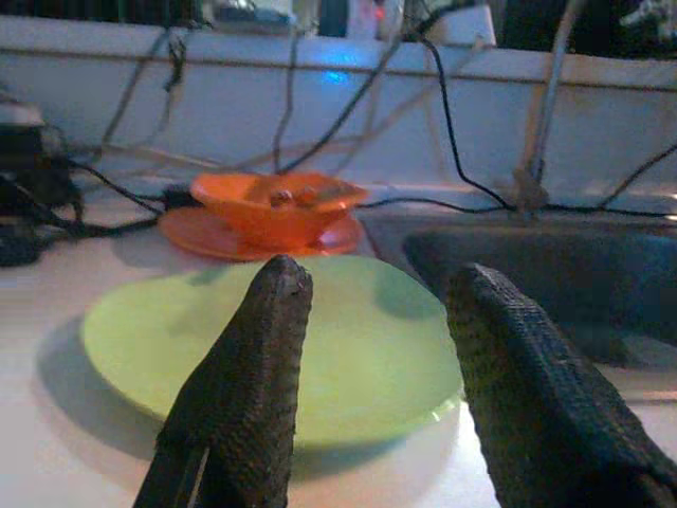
What's the distance from my viewpoint to the green plate at pixel (354, 355), in metres? -> Depth: 0.265 meters.
What depth would a depth sensor at the camera report for the point at (124, 175), in metres? -> It's 0.633 meters away.
From the camera, how far is the point at (481, 175), in metres? -> The point at (481, 175) sits about 0.690 meters away.
Hey, which is nearer the camera, the point at (615, 177) or the point at (270, 37)? -> the point at (270, 37)
Tell me how far into the scene the point at (382, 370) sits, measured from the camera. Give it in metres. -> About 0.247 meters.
Distance of the point at (458, 77) from the lens, in metres? -> Around 0.624 meters.
For the log: distance between the green plate at pixel (354, 355) and the point at (89, 306), in metres? -> It comes to 0.211 meters.
